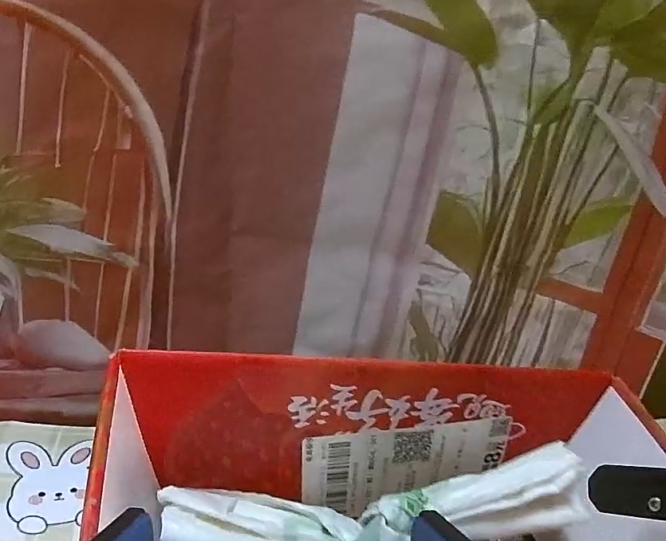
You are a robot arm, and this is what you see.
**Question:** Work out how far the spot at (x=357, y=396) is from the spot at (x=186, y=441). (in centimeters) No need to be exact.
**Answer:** It's about 9 centimetres.

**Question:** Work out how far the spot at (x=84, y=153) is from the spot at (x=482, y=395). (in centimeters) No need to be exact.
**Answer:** It's about 32 centimetres.

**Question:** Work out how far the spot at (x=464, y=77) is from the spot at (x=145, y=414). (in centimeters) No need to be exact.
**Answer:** It's about 32 centimetres.

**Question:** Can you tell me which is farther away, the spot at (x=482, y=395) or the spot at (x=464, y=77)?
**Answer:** The spot at (x=464, y=77) is the farther one.

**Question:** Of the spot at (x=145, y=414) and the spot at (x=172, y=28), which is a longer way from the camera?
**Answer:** I'd go with the spot at (x=172, y=28).

